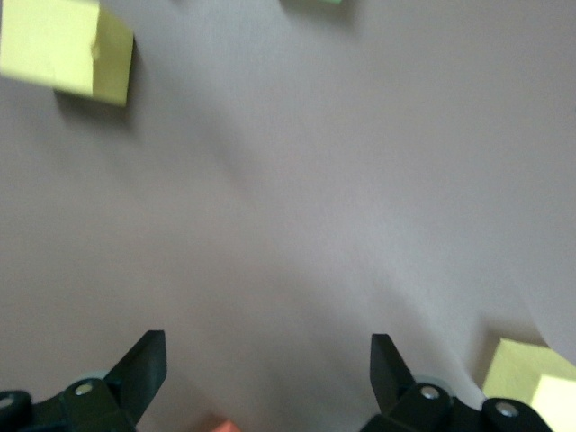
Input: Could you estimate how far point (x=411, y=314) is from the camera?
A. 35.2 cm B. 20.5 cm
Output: A
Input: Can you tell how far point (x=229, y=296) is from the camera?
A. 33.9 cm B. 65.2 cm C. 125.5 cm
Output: A
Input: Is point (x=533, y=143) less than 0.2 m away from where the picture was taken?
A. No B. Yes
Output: A
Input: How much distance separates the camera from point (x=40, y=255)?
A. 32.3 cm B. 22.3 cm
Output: A
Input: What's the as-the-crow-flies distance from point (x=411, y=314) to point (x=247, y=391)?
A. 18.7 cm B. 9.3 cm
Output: A
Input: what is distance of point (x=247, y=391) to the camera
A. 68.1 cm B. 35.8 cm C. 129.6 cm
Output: B
